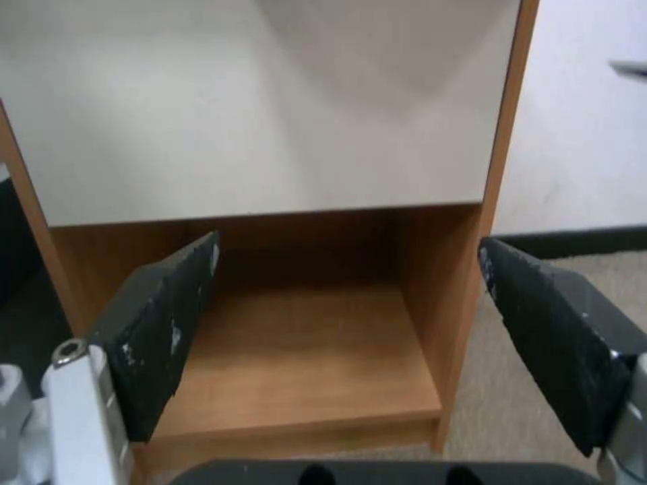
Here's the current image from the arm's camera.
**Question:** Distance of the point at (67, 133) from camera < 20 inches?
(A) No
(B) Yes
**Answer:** B

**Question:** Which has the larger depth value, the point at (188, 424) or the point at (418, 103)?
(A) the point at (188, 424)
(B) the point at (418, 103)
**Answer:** A

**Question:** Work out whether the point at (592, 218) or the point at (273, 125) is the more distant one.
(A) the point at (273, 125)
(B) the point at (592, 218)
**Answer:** B

